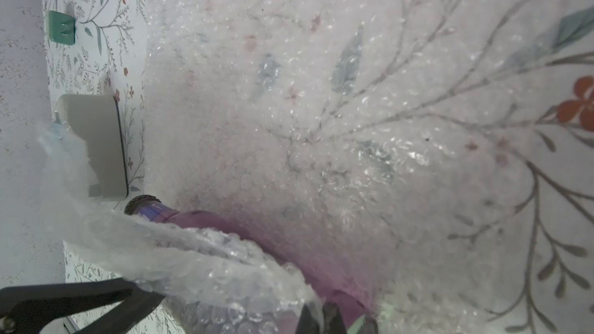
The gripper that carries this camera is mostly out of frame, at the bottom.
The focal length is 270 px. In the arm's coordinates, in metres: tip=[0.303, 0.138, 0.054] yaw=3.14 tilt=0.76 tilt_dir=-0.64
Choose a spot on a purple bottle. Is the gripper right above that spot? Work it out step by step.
Purple bottle: at (355, 326)
Where the gripper would land: (378, 275)
Gap right in the picture ~ -0.006 m
Gap up in the picture ~ -0.020 m
Picture right, in the arm's axes = (cos(yaw), sin(yaw)) = (cos(3.14), sin(3.14)) = (-1.000, 0.002)
Picture up, in the arm's axes = (-sin(yaw), cos(yaw)) = (-0.002, -1.000)
Move = gap right * picture right + gap up * picture up = -0.006 * (-1.000, 0.002) + (-0.020) * (-0.002, -1.000) = (0.006, 0.020) m
New position = tip + move = (0.303, 0.138) + (0.006, 0.020) = (0.309, 0.158) m
Length of the move = sqrt(0.006**2 + 0.020**2) = 0.021 m
Lined up (within 0.02 m)? 0.021 >= 0.02, so no
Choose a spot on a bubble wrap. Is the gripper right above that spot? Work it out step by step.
Bubble wrap: at (320, 39)
Where the gripper would land: (378, 275)
Gap right in the picture ~ -0.032 m
Gap up in the picture ~ 0.110 m
Picture right, in the arm's axes = (cos(yaw), sin(yaw)) = (cos(3.14), sin(3.14)) = (-1.000, 0.002)
Picture up, in the arm's axes = (-sin(yaw), cos(yaw)) = (-0.002, -1.000)
Move = gap right * picture right + gap up * picture up = -0.032 * (-1.000, 0.002) + 0.110 * (-0.002, -1.000) = (0.032, -0.110) m
New position = tip + move = (0.303, 0.138) + (0.032, -0.110) = (0.335, 0.028) m
Length of the move = sqrt(0.032**2 + (-0.110)**2) = 0.115 m
Lined up (within 0.02 m)? 0.115 >= 0.02, so no
